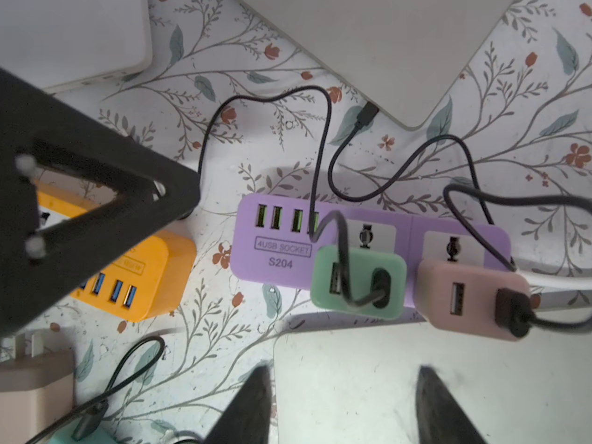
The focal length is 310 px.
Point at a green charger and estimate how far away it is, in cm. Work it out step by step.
Location: (380, 268)
Endpoints: (313, 274), (404, 289)
Apparent size = √((404 - 313)² + (289 - 274)²) = 92 px
Physical size ≈ 3.9 cm
Distance = focal length × physical size / apparent size = 310 × 3.9 / 92 = 13.1 cm
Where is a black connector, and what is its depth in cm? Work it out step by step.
Location: (513, 314)
Endpoints: (508, 330), (518, 292)
Apparent size = √((518 - 508)² + (330 - 292)²) = 39 px
Physical size ≈ 1.4 cm
Distance = focal length × physical size / apparent size = 310 × 1.4 / 39 = 11.1 cm
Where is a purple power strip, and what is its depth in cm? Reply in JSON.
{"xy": [274, 254], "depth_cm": 18.4}
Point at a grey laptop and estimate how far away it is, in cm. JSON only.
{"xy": [392, 6], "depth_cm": 21.4}
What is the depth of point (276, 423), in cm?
20.3
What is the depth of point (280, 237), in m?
0.184
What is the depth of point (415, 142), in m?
0.216
